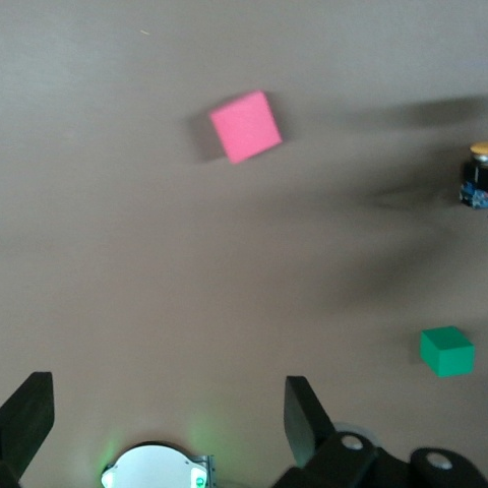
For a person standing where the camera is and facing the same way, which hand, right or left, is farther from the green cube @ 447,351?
Left.
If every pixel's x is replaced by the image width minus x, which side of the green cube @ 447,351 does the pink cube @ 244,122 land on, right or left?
Right.
